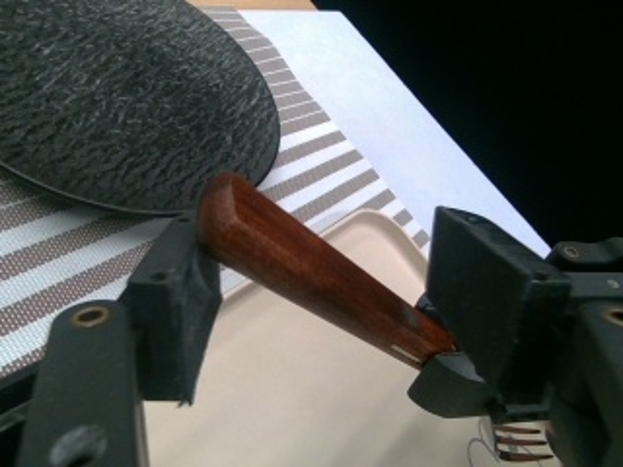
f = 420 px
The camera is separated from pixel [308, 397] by 0.22 m.
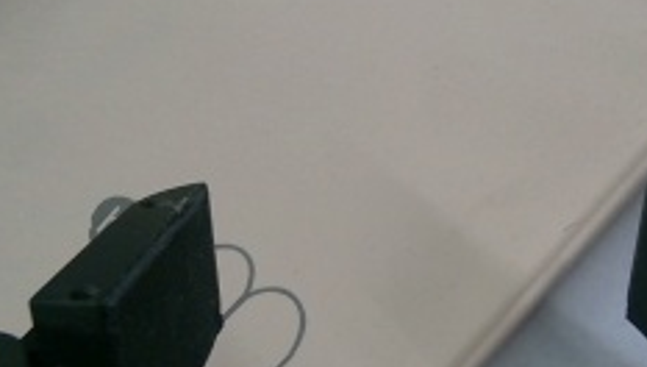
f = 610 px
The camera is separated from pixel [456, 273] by 0.14 m.
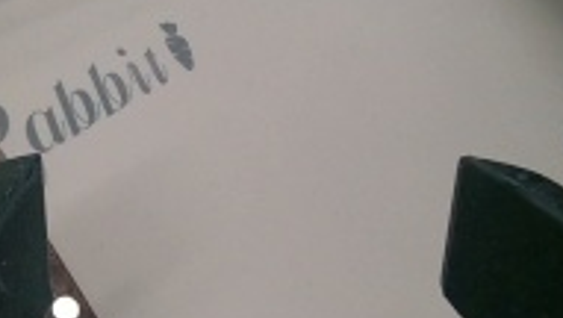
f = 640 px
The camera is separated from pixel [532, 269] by 0.09 m.
